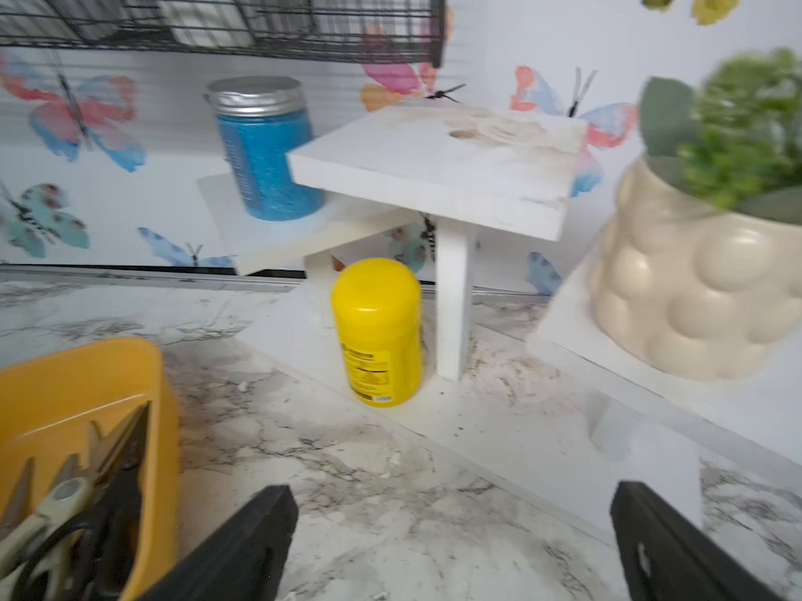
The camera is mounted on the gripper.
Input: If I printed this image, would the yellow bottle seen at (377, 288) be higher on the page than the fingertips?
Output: Yes.
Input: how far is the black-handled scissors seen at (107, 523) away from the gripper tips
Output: 28.5 centimetres.
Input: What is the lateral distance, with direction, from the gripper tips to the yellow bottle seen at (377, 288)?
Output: Left 5.2 centimetres.
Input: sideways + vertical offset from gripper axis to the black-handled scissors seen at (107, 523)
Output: Left 23.1 centimetres and down 14.1 centimetres.
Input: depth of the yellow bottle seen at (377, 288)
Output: 26.5 centimetres.
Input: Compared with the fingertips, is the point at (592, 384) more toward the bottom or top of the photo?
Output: Top.
